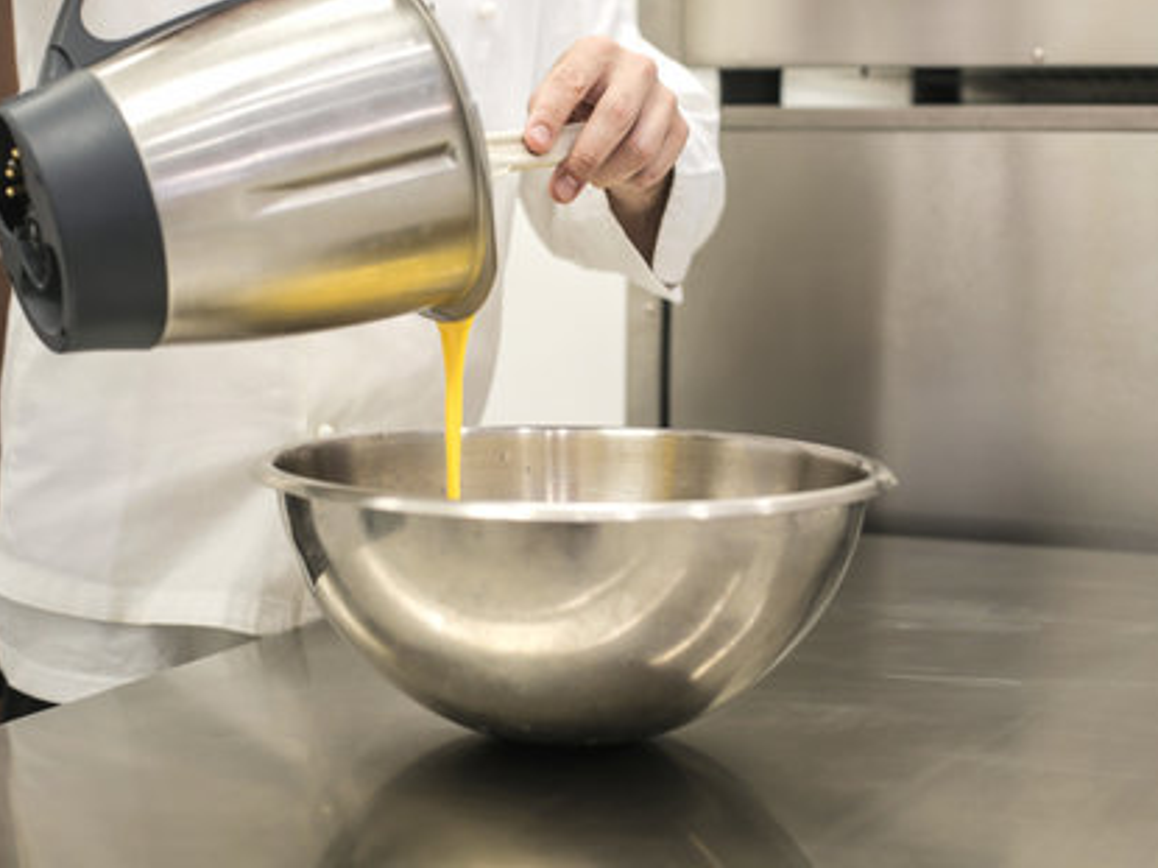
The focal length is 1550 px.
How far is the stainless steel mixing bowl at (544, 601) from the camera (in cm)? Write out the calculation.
Edges: (269, 478), (894, 478)
Real size ~ 26.6 cm
Apparent size = 894 - 269 = 625 px
Depth = focal length * real size / apparent size = 1550 * 26.6 / 625 = 66.0 cm
